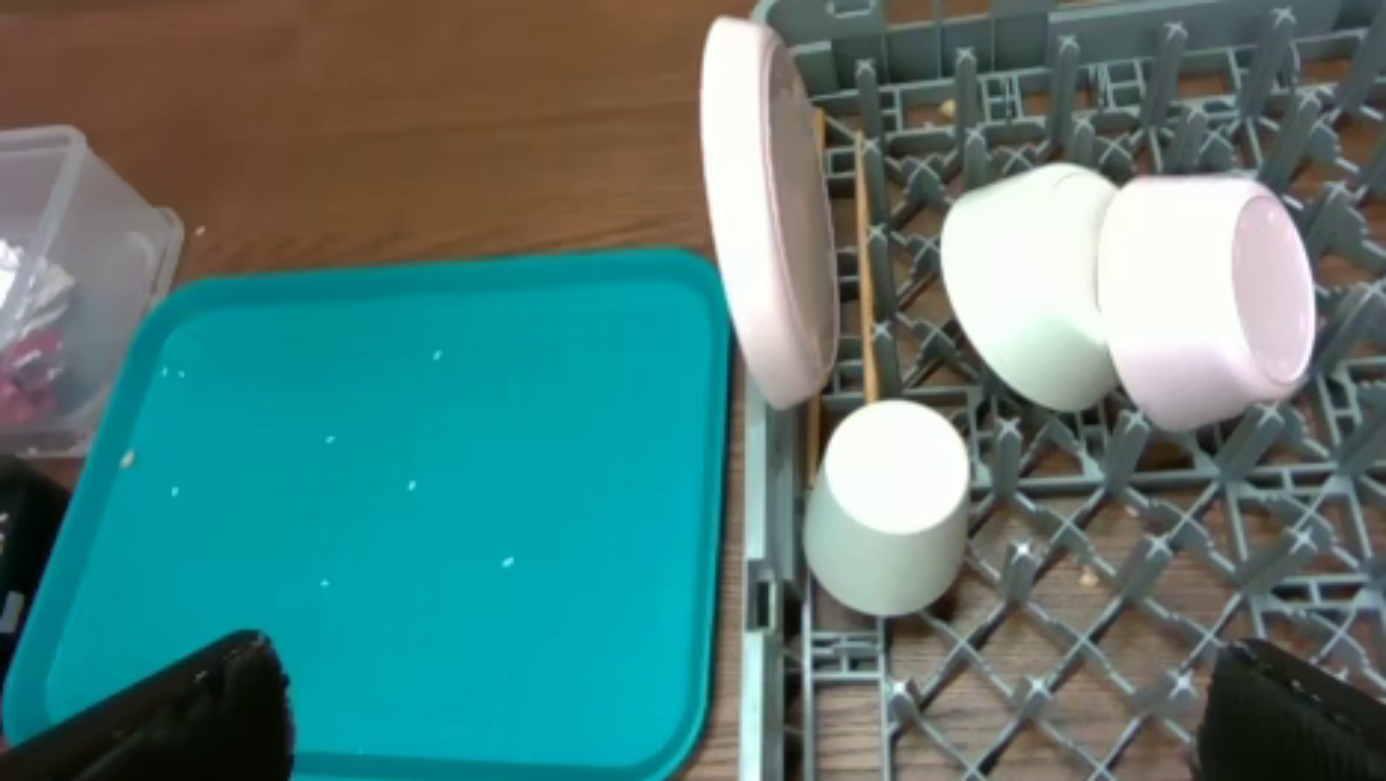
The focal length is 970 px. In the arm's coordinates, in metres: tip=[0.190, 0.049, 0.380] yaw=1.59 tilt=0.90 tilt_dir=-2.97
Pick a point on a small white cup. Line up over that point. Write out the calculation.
Small white cup: pixel (885, 518)
Where the gripper would land: (903, 777)
Gap right in the picture ~ 0.004 m
Gap up in the picture ~ 0.088 m
Picture right, in the arm's axes = (cos(yaw), sin(yaw)) = (cos(1.59), sin(1.59)) = (-0.019, 1.000)
Picture up, in the arm's axes = (-sin(yaw), cos(yaw)) = (-1.000, -0.019)
Move = gap right * picture right + gap up * picture up = 0.004 * (-0.019, 1.000) + 0.088 * (-1.000, -0.019) = (-0.088, 0.002) m
New position = tip + move = (0.190, 0.049) + (-0.088, 0.002) = (0.102, 0.051) m
Length of the move = sqrt((-0.088)**2 + 0.002**2) = 0.088 m
Already lined up (within 0.02 m)? 0.088 >= 0.02, so no
